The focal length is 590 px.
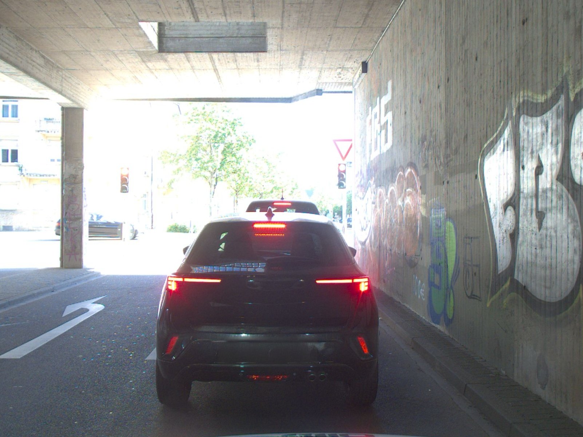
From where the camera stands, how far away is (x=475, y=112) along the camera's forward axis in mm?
6449

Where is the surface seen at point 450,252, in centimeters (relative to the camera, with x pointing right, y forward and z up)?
(198, 730, -40)

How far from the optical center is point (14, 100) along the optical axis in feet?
56.8

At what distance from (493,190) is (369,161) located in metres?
7.67

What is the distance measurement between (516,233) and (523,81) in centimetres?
131

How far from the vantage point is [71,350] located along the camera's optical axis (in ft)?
21.9

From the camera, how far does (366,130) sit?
1380 cm

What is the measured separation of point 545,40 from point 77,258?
13222 mm

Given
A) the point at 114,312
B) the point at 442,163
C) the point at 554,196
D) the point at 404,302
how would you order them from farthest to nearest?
1. the point at 404,302
2. the point at 114,312
3. the point at 442,163
4. the point at 554,196

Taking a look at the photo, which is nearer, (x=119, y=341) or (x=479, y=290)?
(x=479, y=290)

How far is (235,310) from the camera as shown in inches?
170

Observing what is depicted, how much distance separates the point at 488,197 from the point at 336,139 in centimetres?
1385

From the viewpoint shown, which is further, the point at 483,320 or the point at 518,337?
the point at 483,320

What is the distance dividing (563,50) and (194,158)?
2012 inches

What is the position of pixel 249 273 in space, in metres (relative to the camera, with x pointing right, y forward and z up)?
(-0.31, 4.32, -0.38)

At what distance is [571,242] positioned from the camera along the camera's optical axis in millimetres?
4372

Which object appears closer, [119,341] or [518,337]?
[518,337]

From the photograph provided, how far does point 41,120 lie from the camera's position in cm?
4624

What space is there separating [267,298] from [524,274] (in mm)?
2407

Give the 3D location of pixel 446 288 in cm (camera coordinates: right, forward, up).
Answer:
(197, 749, -85)

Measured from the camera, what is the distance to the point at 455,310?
712 cm

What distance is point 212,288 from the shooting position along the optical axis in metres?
4.29

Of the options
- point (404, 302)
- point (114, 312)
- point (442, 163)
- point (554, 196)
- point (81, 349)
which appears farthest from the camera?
point (404, 302)
